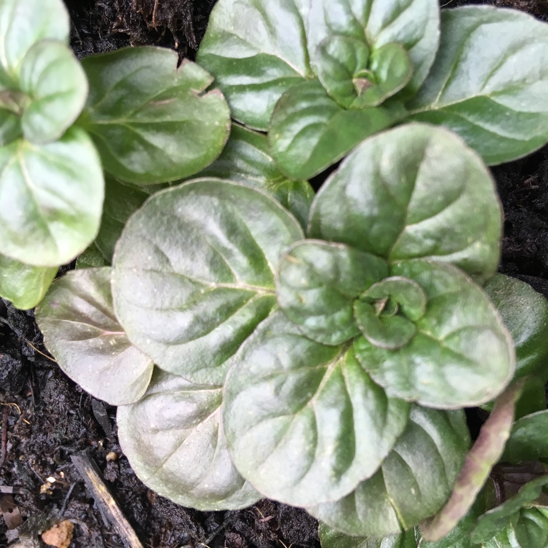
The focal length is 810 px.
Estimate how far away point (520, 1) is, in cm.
11.7
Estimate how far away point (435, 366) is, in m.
0.087
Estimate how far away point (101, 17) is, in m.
0.119
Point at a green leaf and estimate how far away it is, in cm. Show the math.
Pixel: (200, 273)
Edges: (156, 363), (242, 185)
Size in the image = √((242 − 156)² + (363 − 185)²) = 198 px
Actual size ≈ 2.3 cm
Depth = focal length × actual size ÷ size in the image = 810 × 2.3 ÷ 198 = 9.4 cm
